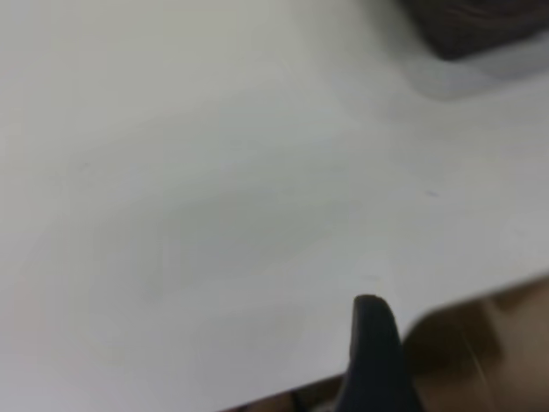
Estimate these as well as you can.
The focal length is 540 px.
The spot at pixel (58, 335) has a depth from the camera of 16 inches.
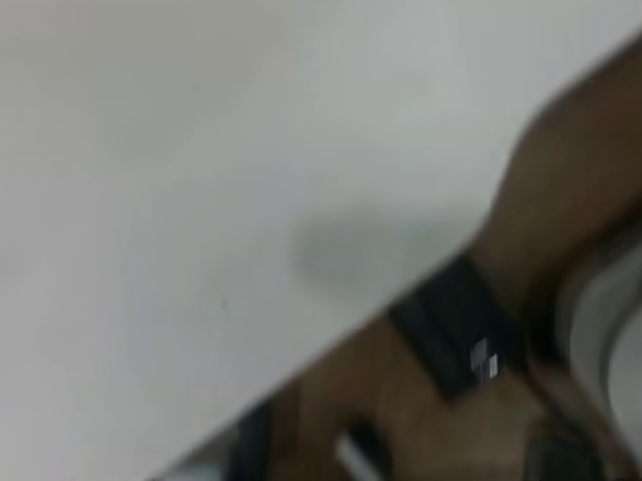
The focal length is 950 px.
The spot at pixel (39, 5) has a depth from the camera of 15 inches.
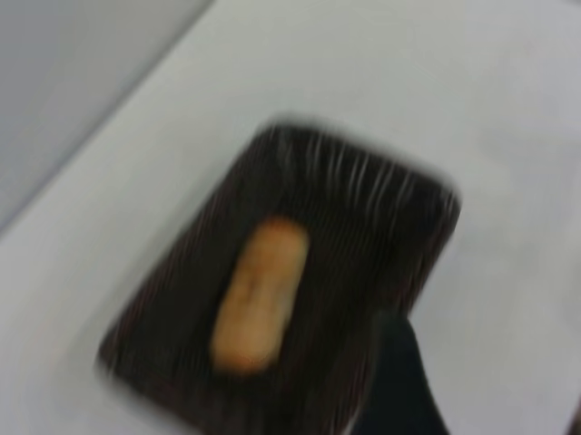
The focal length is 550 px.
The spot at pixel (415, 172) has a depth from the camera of 19 inches.
